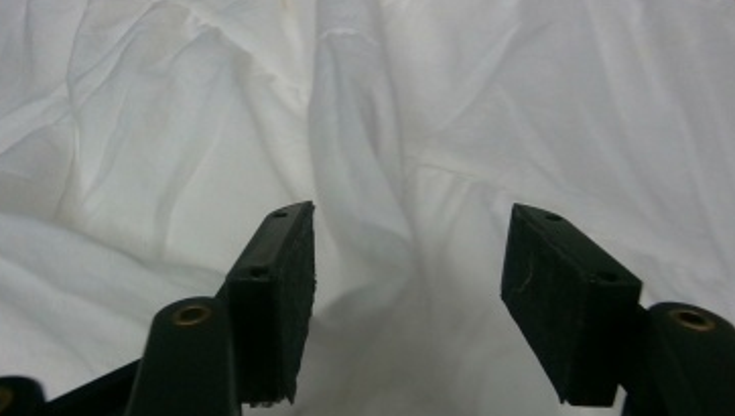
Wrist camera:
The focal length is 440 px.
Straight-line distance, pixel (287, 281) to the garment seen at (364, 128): 16.6 centimeters.
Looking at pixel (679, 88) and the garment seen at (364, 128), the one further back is pixel (679, 88).
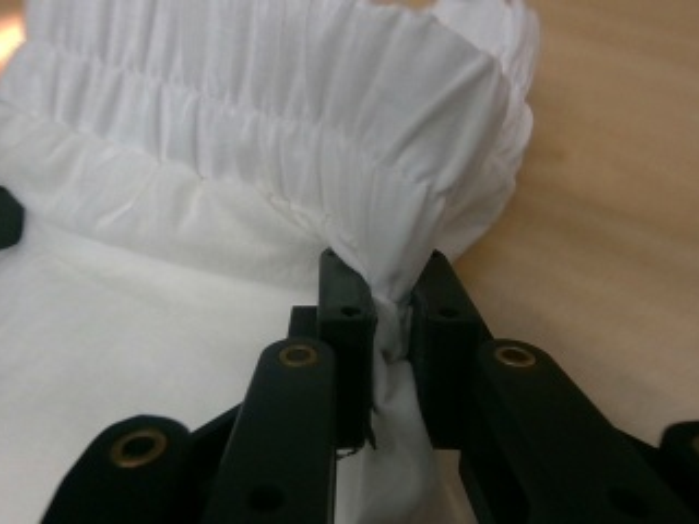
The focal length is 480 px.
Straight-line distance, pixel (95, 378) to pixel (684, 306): 14.4 centimeters.
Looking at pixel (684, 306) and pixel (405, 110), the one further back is pixel (684, 306).
